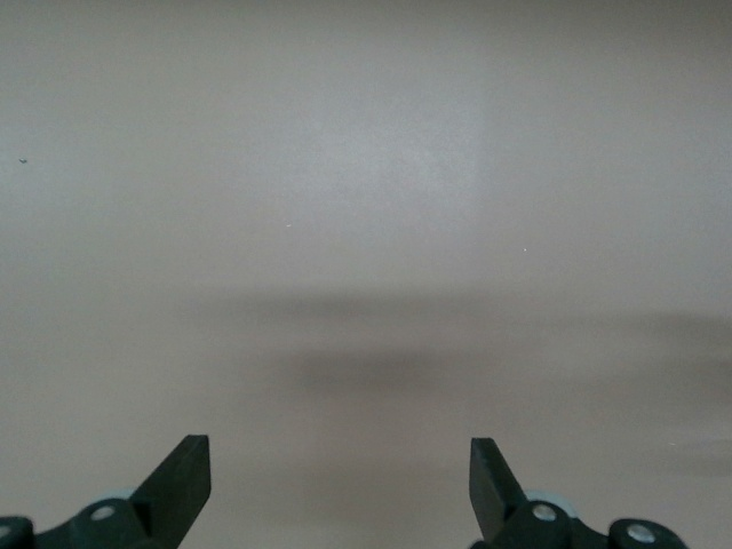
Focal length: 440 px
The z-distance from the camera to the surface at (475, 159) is 50.3 cm.
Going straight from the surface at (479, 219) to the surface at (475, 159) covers 6.7 cm.
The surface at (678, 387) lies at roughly 53.6 cm from the camera.
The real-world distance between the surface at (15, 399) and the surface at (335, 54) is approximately 57.1 cm.
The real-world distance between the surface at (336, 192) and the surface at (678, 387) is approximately 47.6 cm.
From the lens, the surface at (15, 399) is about 54.7 cm away.
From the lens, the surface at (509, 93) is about 49.3 cm away.
